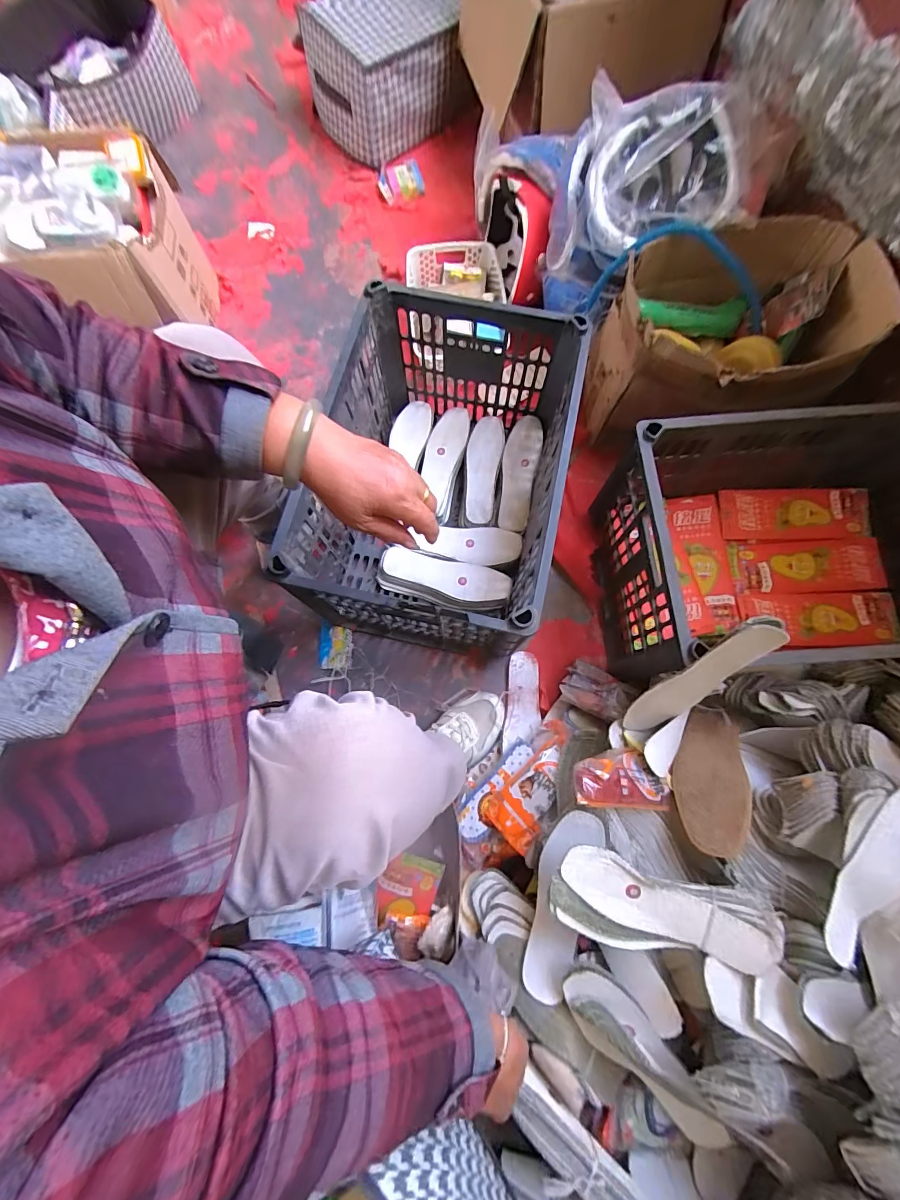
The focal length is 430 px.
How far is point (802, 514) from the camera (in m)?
0.719
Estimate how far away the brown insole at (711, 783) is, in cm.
53.8
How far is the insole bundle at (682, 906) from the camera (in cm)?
45.3
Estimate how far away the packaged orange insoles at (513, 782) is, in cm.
64.7
